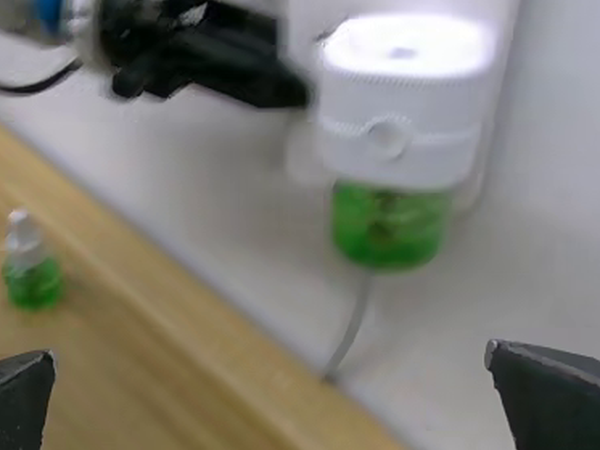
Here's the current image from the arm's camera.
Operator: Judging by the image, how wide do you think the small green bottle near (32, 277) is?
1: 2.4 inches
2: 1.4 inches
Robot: 2
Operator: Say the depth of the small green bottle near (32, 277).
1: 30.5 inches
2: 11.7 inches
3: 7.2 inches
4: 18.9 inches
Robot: 4
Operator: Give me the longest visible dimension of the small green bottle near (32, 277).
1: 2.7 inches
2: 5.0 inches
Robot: 1
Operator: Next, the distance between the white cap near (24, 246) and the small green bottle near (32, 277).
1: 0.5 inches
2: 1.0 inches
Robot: 2
